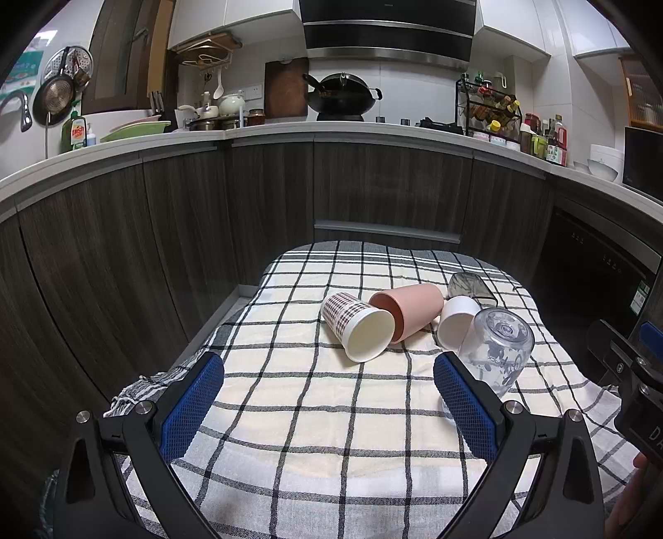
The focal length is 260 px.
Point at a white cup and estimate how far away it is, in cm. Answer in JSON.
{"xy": [459, 311], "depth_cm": 30.7}
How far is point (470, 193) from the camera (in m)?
0.820
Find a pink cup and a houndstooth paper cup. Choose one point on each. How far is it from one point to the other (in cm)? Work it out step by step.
Pink cup: pixel (413, 306), depth ~ 32.5 cm
Houndstooth paper cup: pixel (364, 328), depth ~ 30.0 cm
Offset across the image ~ 7.3 cm
Depth offset = 32.5 - 30.0 = 2.5 cm
Straight-line distance = sqrt(offset across the image**2 + depth offset**2) = sqrt(7.3**2 + 2.5**2) = 7.7 cm
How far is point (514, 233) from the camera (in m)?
0.845
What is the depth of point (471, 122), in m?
1.062
